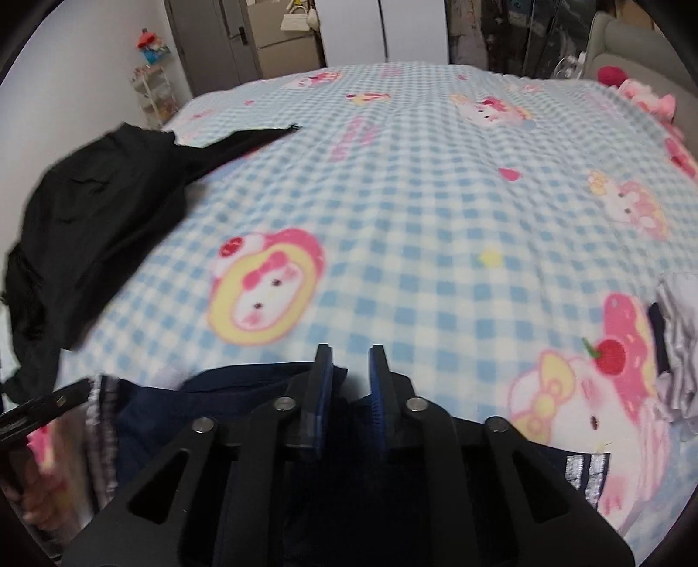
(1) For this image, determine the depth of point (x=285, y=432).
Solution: 0.070 m
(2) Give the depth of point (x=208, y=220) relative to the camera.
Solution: 0.286 m
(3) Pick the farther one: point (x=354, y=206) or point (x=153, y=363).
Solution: point (x=354, y=206)
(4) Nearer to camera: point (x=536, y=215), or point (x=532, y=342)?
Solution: point (x=532, y=342)
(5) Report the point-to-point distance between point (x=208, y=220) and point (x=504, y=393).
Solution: 0.335 m
